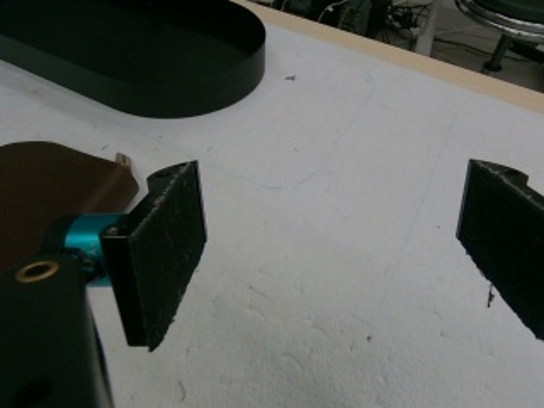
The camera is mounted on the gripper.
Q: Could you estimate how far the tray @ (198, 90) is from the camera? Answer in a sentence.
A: The depth is 10.7 inches.
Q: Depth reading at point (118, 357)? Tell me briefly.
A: Depth: 6.9 inches.
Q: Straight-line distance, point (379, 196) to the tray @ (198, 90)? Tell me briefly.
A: Close to 5.9 inches.
